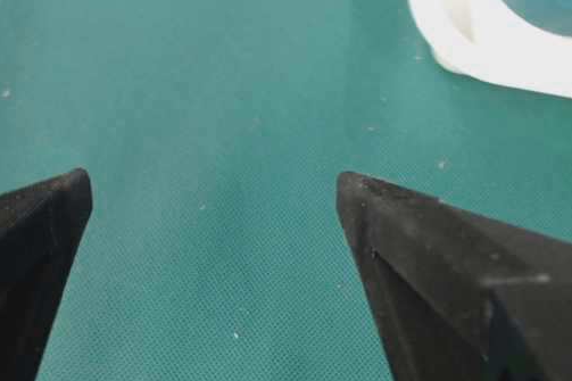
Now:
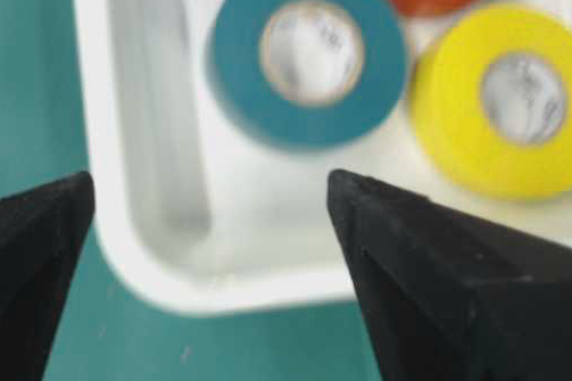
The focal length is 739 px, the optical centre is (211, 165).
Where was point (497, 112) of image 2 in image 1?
out of view
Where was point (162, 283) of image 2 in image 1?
[459, 39]
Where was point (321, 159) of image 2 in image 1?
out of view
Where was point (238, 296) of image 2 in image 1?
[521, 67]
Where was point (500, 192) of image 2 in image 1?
out of view
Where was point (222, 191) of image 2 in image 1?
[486, 42]
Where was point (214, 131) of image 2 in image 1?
out of view
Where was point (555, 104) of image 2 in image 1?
out of view
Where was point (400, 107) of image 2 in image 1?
out of view
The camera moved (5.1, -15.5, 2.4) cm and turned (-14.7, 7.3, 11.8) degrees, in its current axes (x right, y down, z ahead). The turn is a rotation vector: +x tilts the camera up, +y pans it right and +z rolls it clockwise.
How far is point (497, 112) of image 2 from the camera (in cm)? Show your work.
In image 1: out of view, so can't triangulate
Estimated depth ≈ 28.3 cm
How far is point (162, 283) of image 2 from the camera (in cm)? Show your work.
In image 1: (459, 39)
Lens distortion: small
With the camera's turn undone = (459, 39) rotated by (14.7, -7.3, -11.8) degrees = (323, -204)
Parallax in y = -204 - 283 = -487 px
Pixels from centre = -204 - 165 = -369 px
Depth = (focal length × move down - pixels from centre × move ahead) / parallax = (739 × (-15.5) - (-369) × 2.4) / (-487) = (-11454.5 - (-885.6)) / (-487) = -10568.9 / (-487) = 21.7 cm
